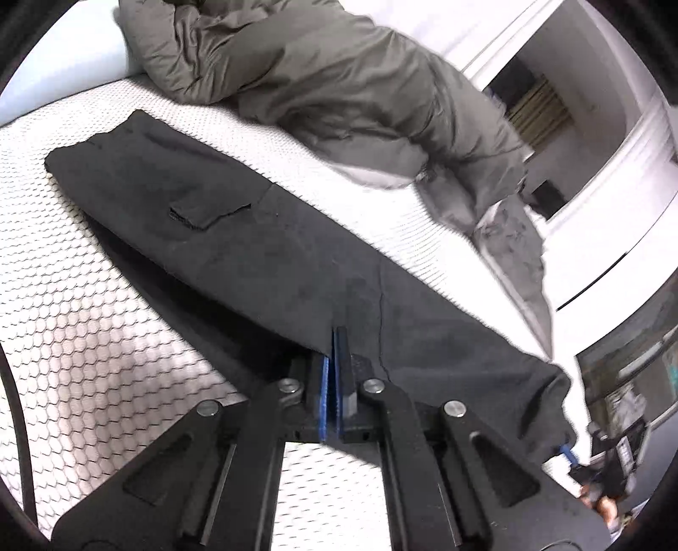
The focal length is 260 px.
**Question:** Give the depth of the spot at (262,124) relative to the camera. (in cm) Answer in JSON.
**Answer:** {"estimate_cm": 39.7}

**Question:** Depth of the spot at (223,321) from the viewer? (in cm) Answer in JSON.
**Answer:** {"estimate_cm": 14.3}

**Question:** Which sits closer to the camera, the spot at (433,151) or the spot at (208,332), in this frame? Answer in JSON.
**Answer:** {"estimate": "spot at (208,332)"}

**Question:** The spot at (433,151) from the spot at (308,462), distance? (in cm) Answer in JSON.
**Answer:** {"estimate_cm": 72.2}

